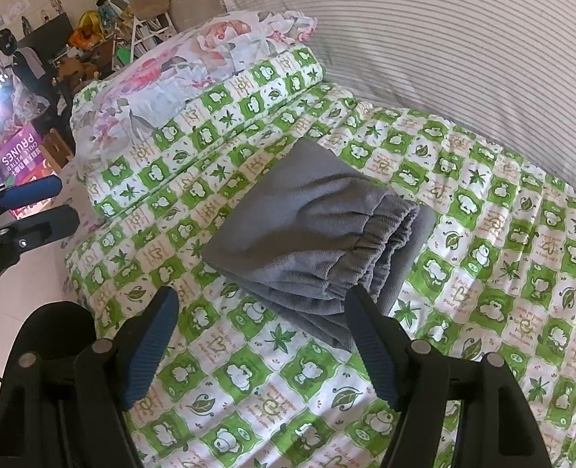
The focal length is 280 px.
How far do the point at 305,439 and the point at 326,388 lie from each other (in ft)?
0.157

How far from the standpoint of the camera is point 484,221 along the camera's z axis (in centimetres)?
25.3

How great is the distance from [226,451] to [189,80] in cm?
43.9

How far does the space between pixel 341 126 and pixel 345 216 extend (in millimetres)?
196

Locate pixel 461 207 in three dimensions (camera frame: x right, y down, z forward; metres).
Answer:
(0.192, -0.026, 0.268)

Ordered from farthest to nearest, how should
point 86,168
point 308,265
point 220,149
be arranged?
point 220,149 > point 86,168 > point 308,265

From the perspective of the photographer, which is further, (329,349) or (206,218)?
(206,218)

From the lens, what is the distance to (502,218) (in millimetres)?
246

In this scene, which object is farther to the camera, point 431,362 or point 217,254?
point 217,254

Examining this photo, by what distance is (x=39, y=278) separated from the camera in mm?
416

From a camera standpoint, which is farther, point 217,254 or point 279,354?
point 217,254

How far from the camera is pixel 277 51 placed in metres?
0.372

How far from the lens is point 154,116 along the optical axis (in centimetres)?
33.9

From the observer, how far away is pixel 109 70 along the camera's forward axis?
5.490ft

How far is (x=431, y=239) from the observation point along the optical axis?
0.850 feet

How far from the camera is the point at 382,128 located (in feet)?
1.180

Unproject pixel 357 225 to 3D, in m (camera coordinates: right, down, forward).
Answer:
(0.057, -0.007, 0.226)

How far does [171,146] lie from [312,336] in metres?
0.324

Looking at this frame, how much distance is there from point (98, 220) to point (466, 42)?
0.697 metres

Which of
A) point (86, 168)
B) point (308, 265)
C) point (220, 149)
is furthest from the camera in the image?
point (220, 149)

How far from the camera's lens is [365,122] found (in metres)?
0.377

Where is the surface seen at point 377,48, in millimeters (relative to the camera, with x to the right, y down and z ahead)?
(163, -316, 393)

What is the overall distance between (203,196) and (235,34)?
259 mm
